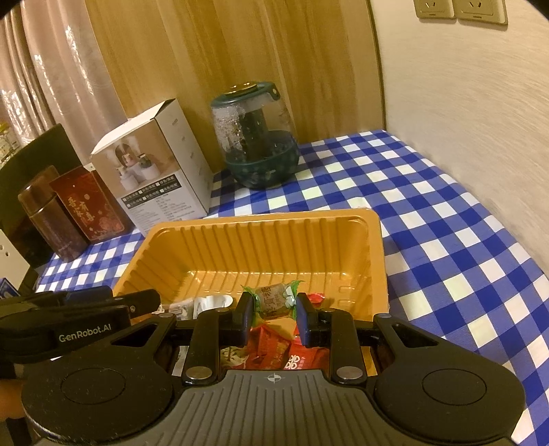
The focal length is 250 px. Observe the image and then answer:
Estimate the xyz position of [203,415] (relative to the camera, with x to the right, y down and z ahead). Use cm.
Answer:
(-1.5, 3.7, 4.2)

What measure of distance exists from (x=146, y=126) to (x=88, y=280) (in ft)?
0.97

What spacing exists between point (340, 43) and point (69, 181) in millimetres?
567

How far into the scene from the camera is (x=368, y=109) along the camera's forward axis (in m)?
0.47

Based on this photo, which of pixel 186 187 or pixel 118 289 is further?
pixel 186 187

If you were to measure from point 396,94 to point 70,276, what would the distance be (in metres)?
0.75

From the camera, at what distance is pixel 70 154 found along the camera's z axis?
679 millimetres

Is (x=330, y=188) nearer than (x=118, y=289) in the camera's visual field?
No

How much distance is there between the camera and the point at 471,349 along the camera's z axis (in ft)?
0.54

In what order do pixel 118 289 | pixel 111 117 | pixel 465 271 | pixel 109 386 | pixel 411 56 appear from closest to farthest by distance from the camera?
pixel 109 386 → pixel 465 271 → pixel 118 289 → pixel 411 56 → pixel 111 117

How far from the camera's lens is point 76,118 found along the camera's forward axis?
1.03m

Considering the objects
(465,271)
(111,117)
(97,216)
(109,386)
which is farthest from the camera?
(111,117)

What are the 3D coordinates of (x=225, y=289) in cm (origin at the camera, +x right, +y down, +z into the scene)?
(-5.7, 6.1, 29.7)

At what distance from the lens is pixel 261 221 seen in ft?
0.87

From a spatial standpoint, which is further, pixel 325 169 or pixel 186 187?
pixel 325 169

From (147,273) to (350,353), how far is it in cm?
28.0

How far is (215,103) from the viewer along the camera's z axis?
345 mm

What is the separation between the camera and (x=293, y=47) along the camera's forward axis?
0.37 meters

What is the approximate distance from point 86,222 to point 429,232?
58.7 cm

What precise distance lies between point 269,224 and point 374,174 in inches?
8.89

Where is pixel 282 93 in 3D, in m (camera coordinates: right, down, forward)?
(0.015, -0.272, 0.431)

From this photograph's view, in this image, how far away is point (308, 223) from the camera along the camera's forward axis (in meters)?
0.25

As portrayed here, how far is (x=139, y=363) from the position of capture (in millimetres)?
55
